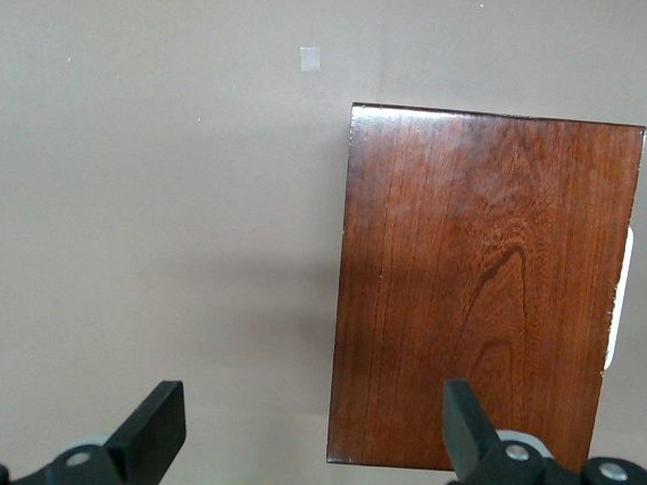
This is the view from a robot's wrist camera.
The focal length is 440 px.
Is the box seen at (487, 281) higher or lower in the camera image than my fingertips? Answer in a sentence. In the camera image, the box seen at (487, 281) appears higher than the fingertips.
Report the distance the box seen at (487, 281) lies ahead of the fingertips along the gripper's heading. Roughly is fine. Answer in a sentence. The forward distance from the fingertips along the approach axis to the box seen at (487, 281) is 9 in.
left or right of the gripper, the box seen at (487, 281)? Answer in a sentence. To grasp the box seen at (487, 281), the jaws have to slide right.
